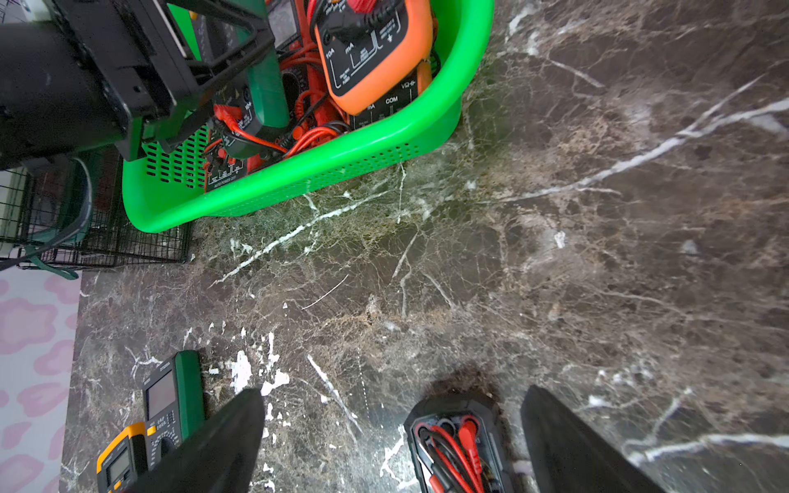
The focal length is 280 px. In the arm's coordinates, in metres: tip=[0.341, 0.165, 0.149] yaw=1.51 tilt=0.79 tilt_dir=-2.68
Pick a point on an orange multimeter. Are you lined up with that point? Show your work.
Orange multimeter: pixel (371, 58)
Where the gripper would land if lowered vertically: (470, 351)
Gap right in the picture ≈ -0.029 m
Gap up in the picture ≈ 0.166 m
Picture right, in the arm's axes = (cos(yaw), sin(yaw)) = (cos(1.51), sin(1.51)) = (0.061, 0.998)
Picture up, in the arm's axes = (-sin(yaw), cos(yaw)) = (-0.998, 0.061)
Move = gap right × picture right + gap up × picture up = -0.029 × (0.061, 0.998) + 0.166 × (-0.998, 0.061) = (-0.167, -0.019) m
Target = tip + move = (0.341, 0.165) + (-0.167, -0.019) = (0.174, 0.146) m
Length of the move = √((-0.167)² + (-0.019)²) = 0.168 m
Lined up (within 0.02 m)? 0.168 ≥ 0.02, so no
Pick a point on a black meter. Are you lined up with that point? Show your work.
Black meter: pixel (171, 385)
Where the gripper would land if lowered vertically: (470, 351)
Gap right in the picture ≈ -0.350 m
Gap up in the picture ≈ -0.057 m
Picture right, in the arm's axes = (cos(yaw), sin(yaw)) = (cos(1.51), sin(1.51)) = (0.061, 0.998)
Picture up, in the arm's axes = (-sin(yaw), cos(yaw)) = (-0.998, 0.061)
Move = gap right × picture right + gap up × picture up = -0.350 × (0.061, 0.998) + (-0.057) × (-0.998, 0.061) = (0.036, -0.353) m
Target = tip + move = (0.341, 0.165) + (0.036, -0.353) = (0.377, -0.188) m
Length of the move = √(0.036² + (-0.353)²) = 0.355 m
Lined up (within 0.02 m)? 0.355 ≥ 0.02, so no
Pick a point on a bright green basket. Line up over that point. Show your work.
Bright green basket: pixel (165, 199)
Where the gripper would land if lowered vertically: (470, 351)
Gap right in the picture ≈ -0.302 m
Gap up in the picture ≈ 0.136 m
Picture right, in the arm's axes = (cos(yaw), sin(yaw)) = (cos(1.51), sin(1.51)) = (0.061, 0.998)
Picture up, in the arm's axes = (-sin(yaw), cos(yaw)) = (-0.998, 0.061)
Move = gap right × picture right + gap up × picture up = -0.302 × (0.061, 0.998) + 0.136 × (-0.998, 0.061) = (-0.154, -0.293) m
Target = tip + move = (0.341, 0.165) + (-0.154, -0.293) = (0.187, -0.128) m
Length of the move = √((-0.154)² + (-0.293)²) = 0.331 m
Lined up before moving (within 0.02 m)? 0.331 ≥ 0.02, so no
